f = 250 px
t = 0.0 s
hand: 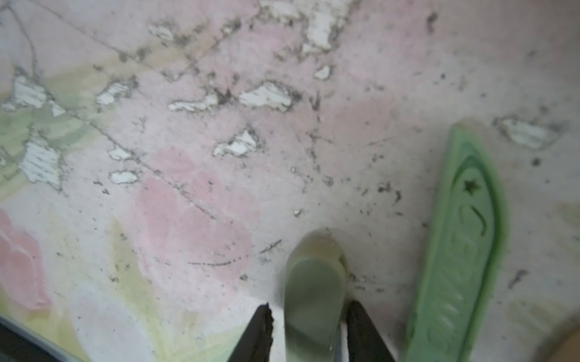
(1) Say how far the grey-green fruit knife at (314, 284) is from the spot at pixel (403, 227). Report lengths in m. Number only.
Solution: 0.034
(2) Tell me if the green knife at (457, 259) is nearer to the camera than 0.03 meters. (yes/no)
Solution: no
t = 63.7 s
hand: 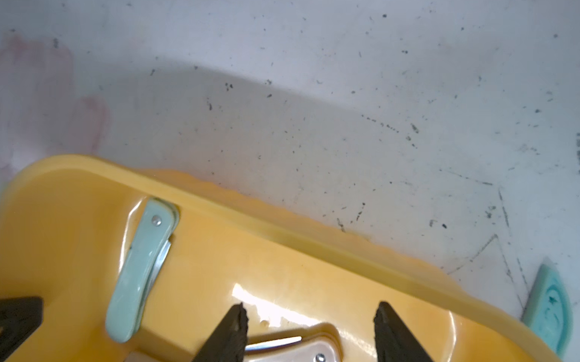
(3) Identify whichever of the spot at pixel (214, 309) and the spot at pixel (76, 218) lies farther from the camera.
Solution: spot at pixel (214, 309)
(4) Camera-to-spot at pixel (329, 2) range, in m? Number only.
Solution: 0.140
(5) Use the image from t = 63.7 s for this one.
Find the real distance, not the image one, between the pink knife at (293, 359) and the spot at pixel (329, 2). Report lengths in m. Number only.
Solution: 0.195
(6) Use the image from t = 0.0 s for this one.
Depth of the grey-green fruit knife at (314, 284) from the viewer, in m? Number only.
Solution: 0.085
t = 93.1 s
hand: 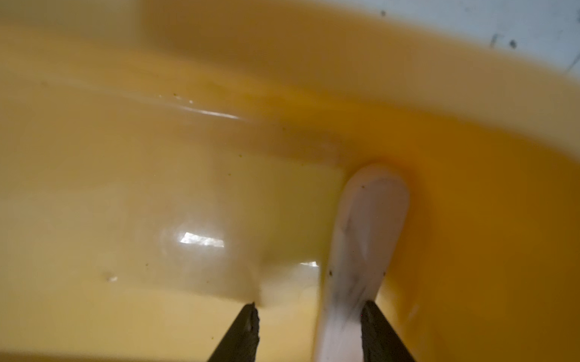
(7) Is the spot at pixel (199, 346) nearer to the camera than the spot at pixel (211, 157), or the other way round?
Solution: spot at pixel (211, 157)
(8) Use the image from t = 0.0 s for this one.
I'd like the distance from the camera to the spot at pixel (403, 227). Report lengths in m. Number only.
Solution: 0.079
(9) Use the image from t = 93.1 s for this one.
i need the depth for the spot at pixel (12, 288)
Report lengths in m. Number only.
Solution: 0.102
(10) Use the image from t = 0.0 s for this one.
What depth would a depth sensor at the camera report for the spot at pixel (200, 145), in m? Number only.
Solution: 0.094
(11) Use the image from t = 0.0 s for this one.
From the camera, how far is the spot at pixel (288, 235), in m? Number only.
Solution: 0.094
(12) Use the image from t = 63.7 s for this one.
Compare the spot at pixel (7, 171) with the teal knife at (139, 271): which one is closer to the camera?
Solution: teal knife at (139, 271)
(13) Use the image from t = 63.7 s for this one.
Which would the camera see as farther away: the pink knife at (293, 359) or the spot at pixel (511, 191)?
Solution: pink knife at (293, 359)
